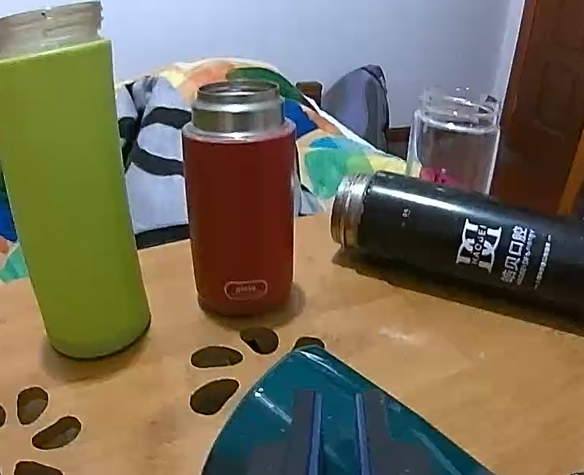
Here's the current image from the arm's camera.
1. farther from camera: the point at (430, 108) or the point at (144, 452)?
The point at (430, 108) is further away.
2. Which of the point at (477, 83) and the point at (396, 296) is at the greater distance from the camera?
The point at (477, 83).
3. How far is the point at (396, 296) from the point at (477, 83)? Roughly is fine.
Around 2400 millimeters.
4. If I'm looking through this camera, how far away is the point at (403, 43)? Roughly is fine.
Looks like 2035 millimeters.
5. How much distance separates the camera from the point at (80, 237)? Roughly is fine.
Maybe 218 millimeters.
